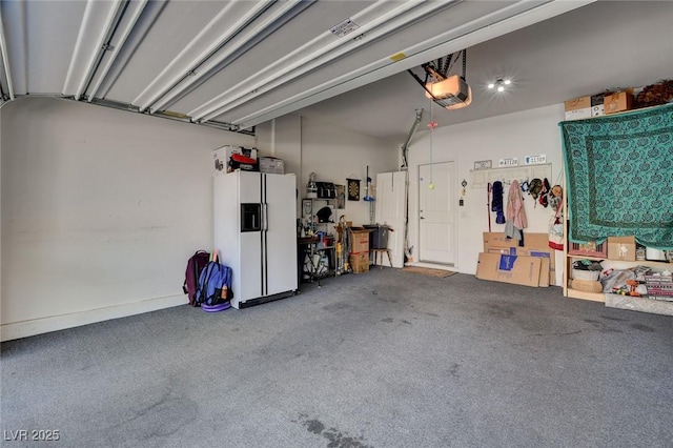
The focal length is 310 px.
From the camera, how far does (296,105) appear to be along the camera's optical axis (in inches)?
146

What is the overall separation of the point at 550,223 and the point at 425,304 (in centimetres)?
266

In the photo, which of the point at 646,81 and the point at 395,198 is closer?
the point at 646,81

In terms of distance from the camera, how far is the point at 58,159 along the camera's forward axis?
11.3 feet

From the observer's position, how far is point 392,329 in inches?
132

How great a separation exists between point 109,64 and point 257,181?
1984mm

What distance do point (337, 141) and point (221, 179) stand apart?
9.16 ft

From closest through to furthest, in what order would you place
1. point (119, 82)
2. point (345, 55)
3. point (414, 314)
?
point (345, 55), point (119, 82), point (414, 314)

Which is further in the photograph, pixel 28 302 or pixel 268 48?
pixel 28 302

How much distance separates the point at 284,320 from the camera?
12.0 ft

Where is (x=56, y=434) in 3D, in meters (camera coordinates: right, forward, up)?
(-1.64, 1.81, -1.23)

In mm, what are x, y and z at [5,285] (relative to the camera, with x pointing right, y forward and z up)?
(-3413, 3195, -635)

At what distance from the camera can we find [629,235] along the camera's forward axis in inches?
162

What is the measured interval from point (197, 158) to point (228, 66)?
2085mm

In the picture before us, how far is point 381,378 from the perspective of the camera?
7.91 feet

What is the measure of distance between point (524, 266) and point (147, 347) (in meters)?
5.63

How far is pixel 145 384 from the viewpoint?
233 centimetres

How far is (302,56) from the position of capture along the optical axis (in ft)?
8.39

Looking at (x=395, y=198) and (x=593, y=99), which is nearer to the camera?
(x=593, y=99)

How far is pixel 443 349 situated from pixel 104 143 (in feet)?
14.5

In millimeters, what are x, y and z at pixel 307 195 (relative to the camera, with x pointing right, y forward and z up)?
(-540, 5777, 540)

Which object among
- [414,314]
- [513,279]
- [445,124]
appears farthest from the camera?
[445,124]

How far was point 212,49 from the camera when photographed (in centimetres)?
239
